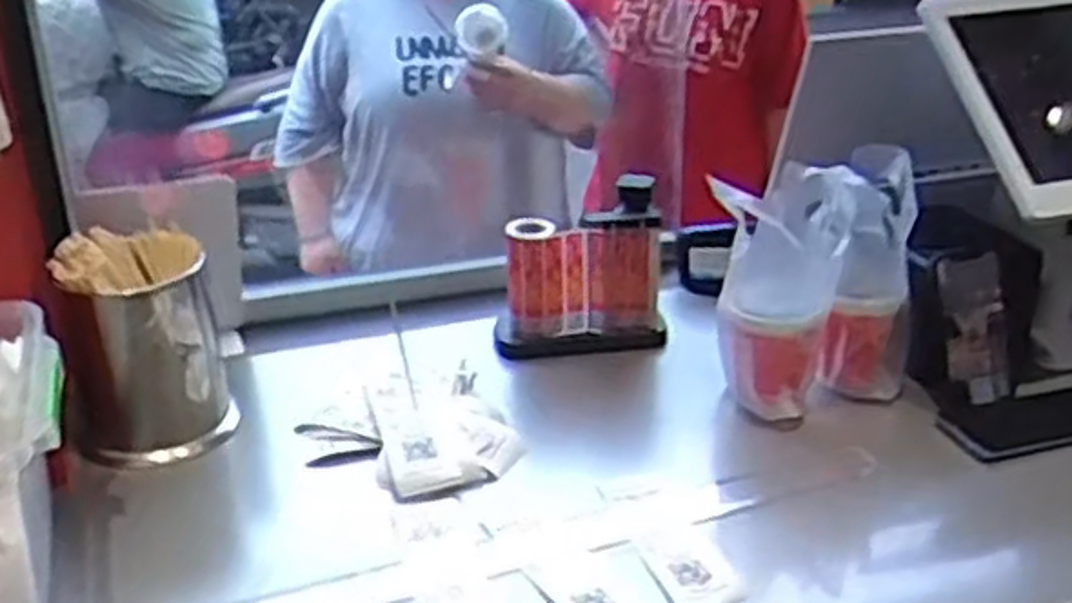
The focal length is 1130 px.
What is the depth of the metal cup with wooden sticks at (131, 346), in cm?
103.8
